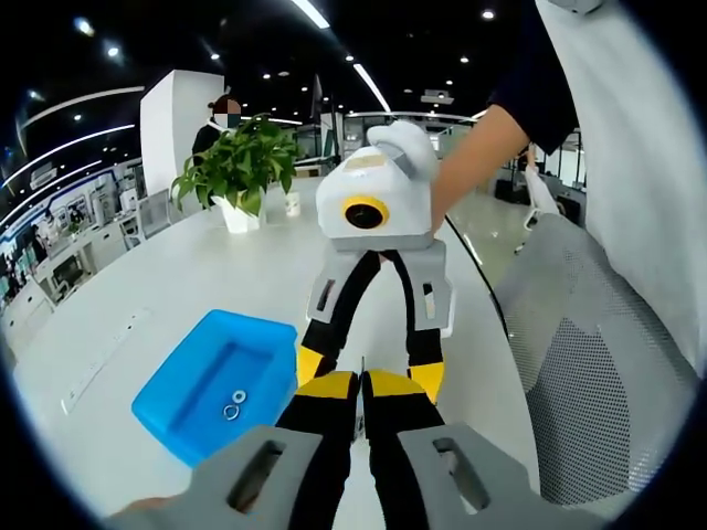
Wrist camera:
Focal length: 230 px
more distant of pixel (170, 335) / pixel (373, 262): pixel (170, 335)
pixel (489, 311) camera distance: 297 mm
pixel (239, 215) camera range: 614 mm
pixel (215, 349) z distance from camera: 234 mm
est. distance pixel (239, 215) to pixel (489, 311): 663 mm
